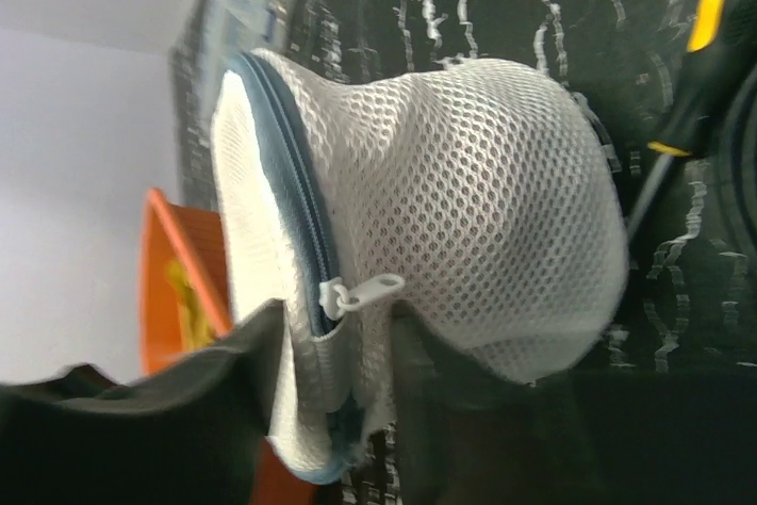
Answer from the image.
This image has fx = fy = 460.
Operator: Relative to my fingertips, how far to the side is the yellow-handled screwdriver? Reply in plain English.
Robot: Seen from the wrist camera, the yellow-handled screwdriver is offset from the fingertips by 13.1 centimeters to the right.
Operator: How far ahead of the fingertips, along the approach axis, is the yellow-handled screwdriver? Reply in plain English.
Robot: The along-axis distance from the fingertips to the yellow-handled screwdriver works out to 6.7 centimeters.
